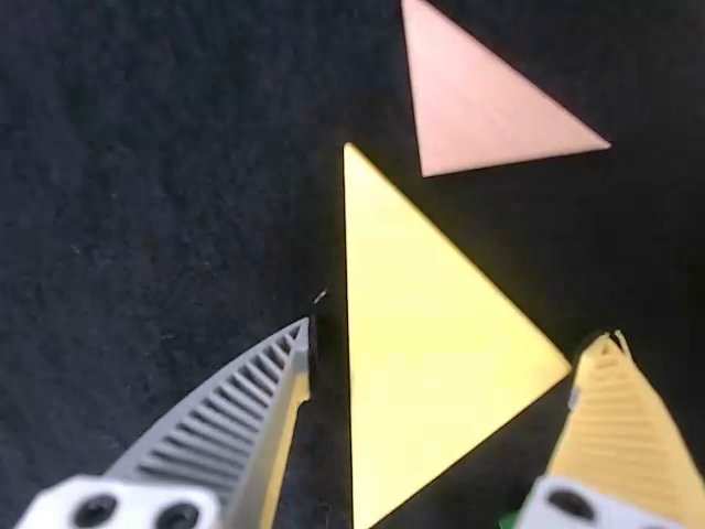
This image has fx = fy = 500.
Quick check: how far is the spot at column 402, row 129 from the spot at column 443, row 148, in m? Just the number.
0.009
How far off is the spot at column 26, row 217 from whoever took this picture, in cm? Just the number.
11.1
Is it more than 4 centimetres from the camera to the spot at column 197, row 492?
Yes
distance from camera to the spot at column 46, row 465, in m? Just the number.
0.132
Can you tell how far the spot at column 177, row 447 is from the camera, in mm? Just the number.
84
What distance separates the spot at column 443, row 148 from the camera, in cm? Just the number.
10.0
